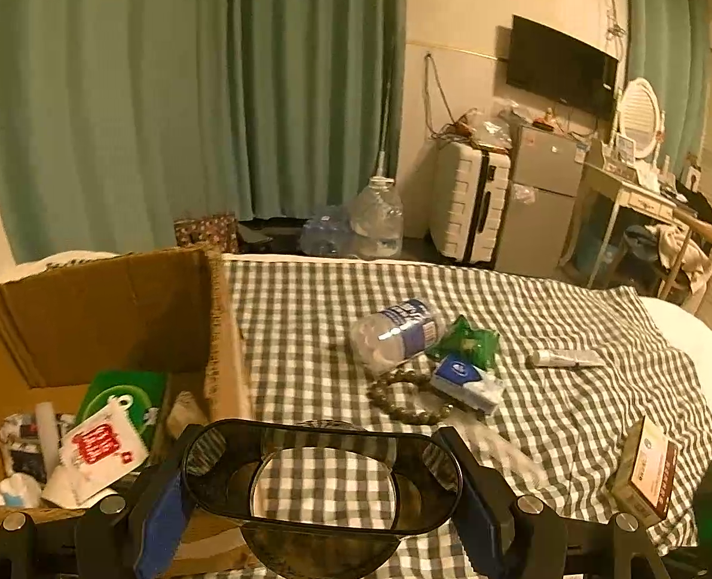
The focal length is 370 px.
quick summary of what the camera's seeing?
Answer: A gripper over a bed with a cardboard box of items on the left and a plastic jar, beaded bracelet, small packs and a tube on the cover, with curtains, a suitcase, a fridge and a TV behind.
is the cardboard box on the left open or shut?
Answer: open
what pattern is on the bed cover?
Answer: black and white checks
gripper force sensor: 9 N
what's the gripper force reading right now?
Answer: The gripper force sensor reads 9 N.
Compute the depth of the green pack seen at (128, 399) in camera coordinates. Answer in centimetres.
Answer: 22.8 cm
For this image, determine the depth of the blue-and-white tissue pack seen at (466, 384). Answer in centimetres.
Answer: 34.3 cm
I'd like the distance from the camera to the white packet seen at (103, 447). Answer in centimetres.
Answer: 18.7 cm
